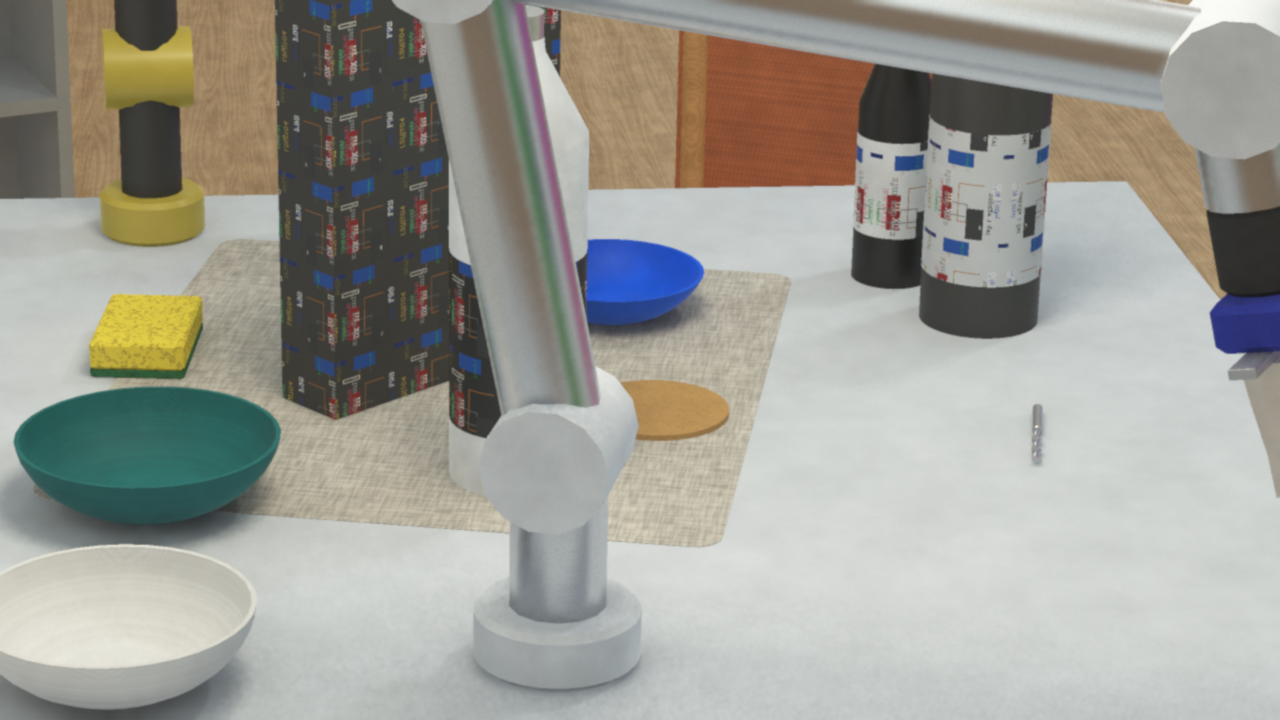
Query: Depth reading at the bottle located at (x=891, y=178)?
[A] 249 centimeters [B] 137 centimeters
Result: [A] 249 centimeters
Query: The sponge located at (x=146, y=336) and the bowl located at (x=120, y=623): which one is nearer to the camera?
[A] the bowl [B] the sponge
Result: [A] the bowl
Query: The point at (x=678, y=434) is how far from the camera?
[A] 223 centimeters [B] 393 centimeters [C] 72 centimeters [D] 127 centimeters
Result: [A] 223 centimeters
